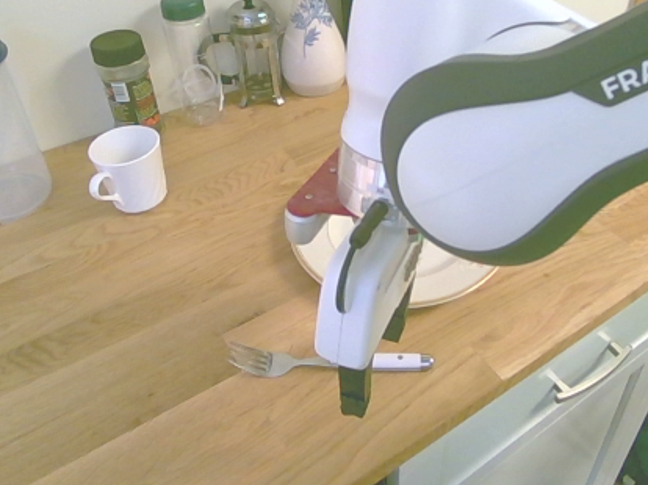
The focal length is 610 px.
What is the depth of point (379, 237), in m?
0.395
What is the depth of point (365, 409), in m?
0.476
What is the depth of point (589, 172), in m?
0.242
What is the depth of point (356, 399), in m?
0.473
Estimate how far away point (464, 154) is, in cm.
25.4
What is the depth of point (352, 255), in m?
0.359
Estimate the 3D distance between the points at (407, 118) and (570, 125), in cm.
7.3
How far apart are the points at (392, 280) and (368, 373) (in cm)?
8.3
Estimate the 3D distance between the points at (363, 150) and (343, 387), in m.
0.199
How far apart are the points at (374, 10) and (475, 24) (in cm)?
5.7
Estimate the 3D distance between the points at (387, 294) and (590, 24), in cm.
20.9
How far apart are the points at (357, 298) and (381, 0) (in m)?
0.174
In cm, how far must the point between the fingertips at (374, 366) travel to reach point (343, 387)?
5.8
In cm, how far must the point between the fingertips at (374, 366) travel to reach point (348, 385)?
6.0
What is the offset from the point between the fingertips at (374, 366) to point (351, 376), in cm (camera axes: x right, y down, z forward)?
-1.8, -1.5, -6.6
